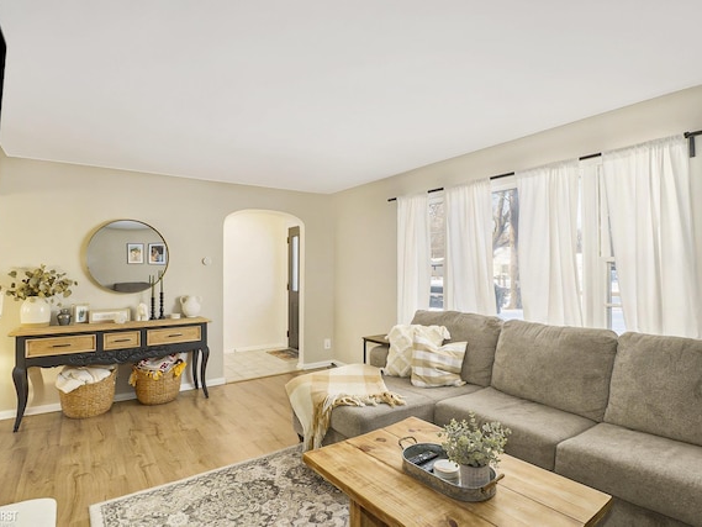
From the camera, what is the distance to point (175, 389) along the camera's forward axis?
4.26 metres

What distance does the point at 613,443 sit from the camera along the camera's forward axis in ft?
6.66

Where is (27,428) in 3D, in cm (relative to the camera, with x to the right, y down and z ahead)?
(-275, 141, 358)

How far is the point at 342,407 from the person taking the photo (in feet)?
8.70

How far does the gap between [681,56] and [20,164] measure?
16.8 ft

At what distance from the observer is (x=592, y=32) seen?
1.83m

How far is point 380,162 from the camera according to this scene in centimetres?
404

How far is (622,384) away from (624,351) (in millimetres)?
206

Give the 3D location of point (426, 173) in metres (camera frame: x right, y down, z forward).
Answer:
(0.79, -0.94, 4.22)

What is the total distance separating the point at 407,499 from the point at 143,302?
3819 mm

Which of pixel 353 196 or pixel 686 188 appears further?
pixel 353 196

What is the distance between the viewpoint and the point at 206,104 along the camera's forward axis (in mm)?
2643

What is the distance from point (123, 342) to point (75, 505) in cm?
174

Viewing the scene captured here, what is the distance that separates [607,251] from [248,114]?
2688 mm

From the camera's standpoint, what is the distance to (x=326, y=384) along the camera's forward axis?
9.86ft

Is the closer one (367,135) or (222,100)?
(222,100)

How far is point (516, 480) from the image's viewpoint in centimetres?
166

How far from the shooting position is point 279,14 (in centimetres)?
172

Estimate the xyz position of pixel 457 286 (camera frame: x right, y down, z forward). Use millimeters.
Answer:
(1002, 220, 3794)

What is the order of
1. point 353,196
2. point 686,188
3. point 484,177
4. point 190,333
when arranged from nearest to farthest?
point 686,188 < point 484,177 < point 190,333 < point 353,196

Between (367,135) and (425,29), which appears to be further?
(367,135)

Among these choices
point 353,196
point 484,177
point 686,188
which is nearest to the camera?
point 686,188

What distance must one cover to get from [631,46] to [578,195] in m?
1.19
